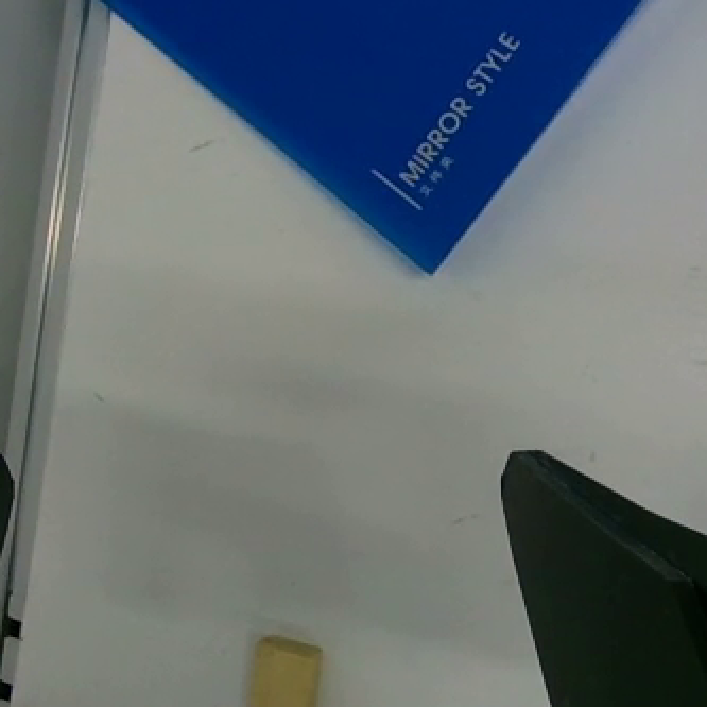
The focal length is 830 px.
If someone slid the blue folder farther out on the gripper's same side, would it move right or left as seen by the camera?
right
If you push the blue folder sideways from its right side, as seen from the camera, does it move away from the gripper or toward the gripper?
toward the gripper
